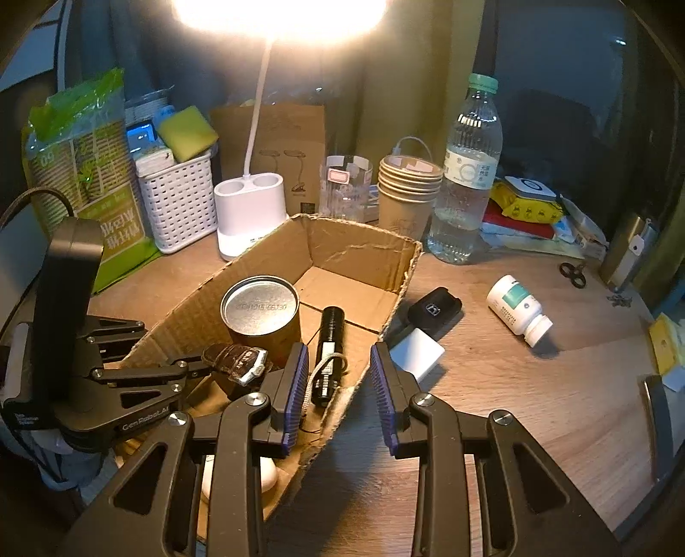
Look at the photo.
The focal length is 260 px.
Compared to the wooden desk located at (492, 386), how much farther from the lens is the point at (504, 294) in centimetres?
Around 3.9 centimeters.
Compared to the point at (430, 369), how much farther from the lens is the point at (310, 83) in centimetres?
Around 12.9 centimeters.
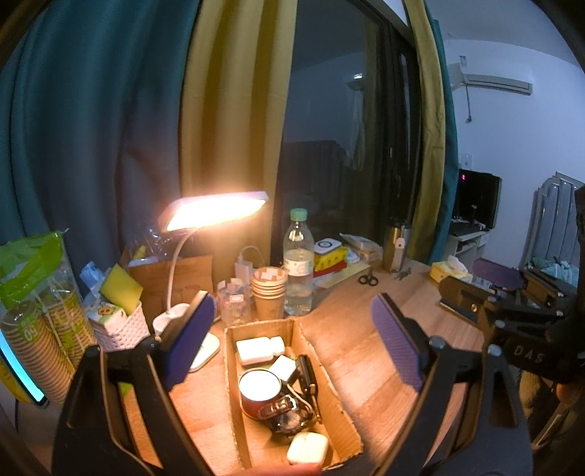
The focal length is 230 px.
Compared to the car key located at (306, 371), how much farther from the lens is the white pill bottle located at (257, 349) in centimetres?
Around 4.9 centimeters.
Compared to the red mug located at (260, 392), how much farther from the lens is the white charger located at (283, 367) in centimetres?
Around 7.7 centimeters.
